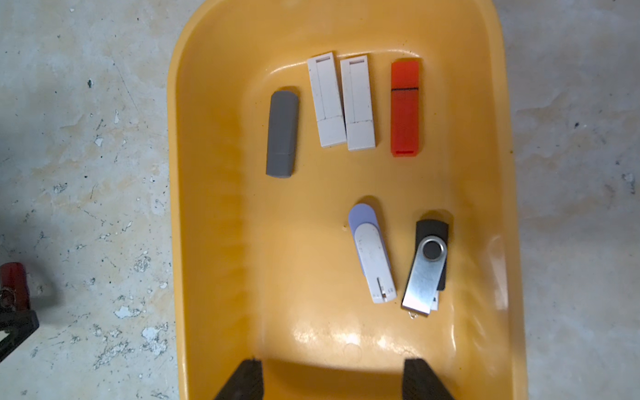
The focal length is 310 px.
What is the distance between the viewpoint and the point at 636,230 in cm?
17.3

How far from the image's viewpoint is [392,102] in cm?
19.4

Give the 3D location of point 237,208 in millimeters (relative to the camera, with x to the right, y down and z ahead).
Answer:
(-57, 5, 212)

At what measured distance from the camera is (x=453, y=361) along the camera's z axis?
0.191 metres

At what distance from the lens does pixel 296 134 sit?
214mm

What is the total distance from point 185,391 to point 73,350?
0.553 ft

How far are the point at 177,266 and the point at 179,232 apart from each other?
0.057ft

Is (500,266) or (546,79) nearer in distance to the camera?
(500,266)

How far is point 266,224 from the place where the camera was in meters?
0.220

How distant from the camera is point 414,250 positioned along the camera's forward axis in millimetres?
196

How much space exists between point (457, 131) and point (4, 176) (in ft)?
1.235

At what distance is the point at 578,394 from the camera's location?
178mm

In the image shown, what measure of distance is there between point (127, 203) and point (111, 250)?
0.126 ft

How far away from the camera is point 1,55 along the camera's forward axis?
10.98 inches

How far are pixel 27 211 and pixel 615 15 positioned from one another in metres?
0.450

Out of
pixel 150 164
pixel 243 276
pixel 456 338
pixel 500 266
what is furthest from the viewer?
pixel 150 164

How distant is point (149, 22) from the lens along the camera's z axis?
0.805 feet

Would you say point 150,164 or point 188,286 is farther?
point 150,164

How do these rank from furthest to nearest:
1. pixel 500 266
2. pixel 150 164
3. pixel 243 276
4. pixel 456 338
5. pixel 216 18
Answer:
pixel 150 164, pixel 243 276, pixel 456 338, pixel 216 18, pixel 500 266

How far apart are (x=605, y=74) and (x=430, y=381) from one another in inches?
7.92

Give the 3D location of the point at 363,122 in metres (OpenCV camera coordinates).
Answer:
(0.028, -0.047, 0.200)

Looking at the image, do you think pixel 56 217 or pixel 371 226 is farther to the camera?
pixel 56 217

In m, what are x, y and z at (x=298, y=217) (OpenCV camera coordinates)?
(-0.014, 0.011, 0.215)
